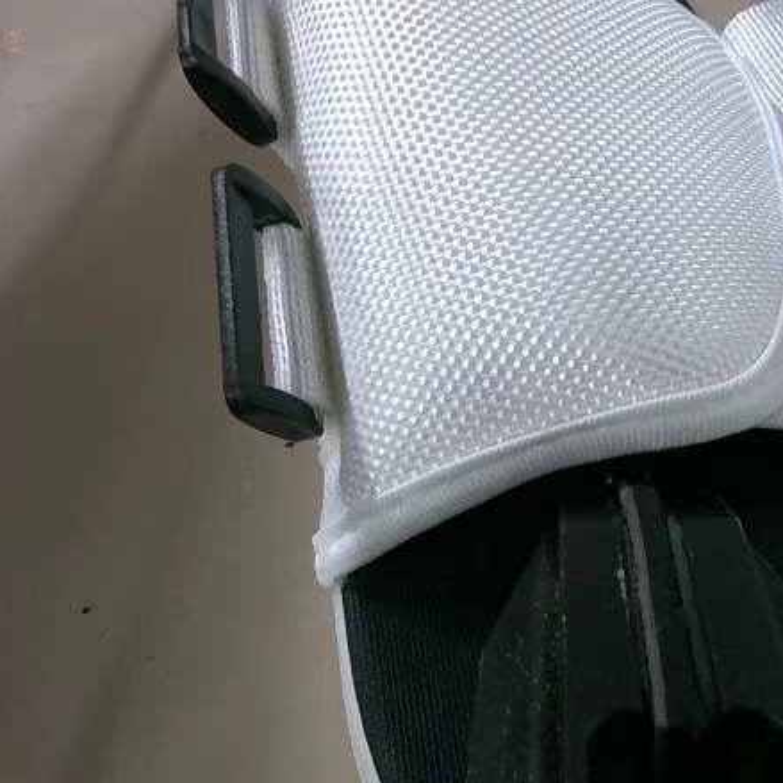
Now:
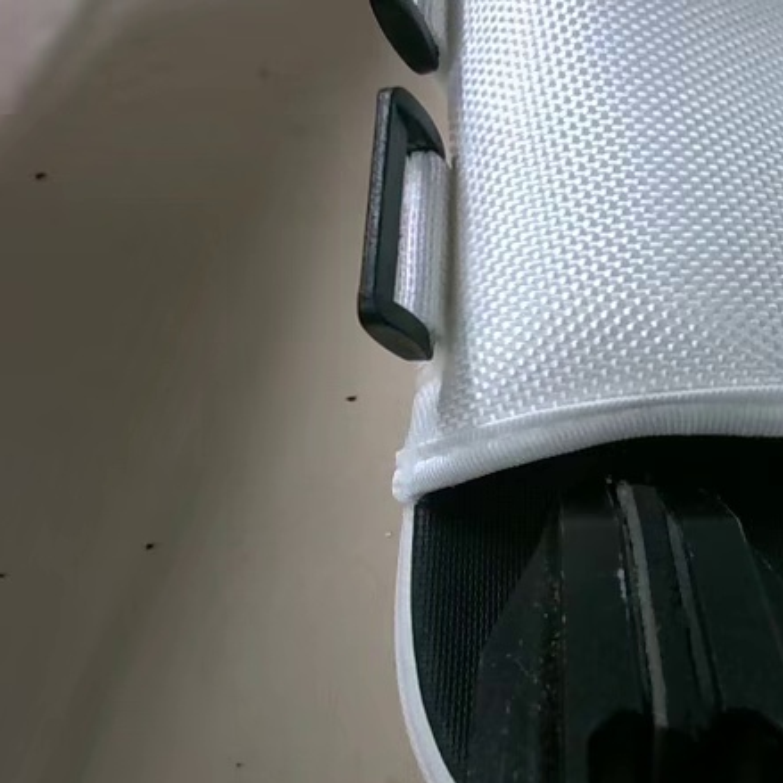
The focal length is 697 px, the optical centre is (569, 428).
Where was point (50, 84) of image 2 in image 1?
out of view
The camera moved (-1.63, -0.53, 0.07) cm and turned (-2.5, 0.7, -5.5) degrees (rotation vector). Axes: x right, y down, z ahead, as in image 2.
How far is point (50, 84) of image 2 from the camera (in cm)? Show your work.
Same point in image 1: out of view, so can't triangulate
Estimated depth: about 20.0 cm
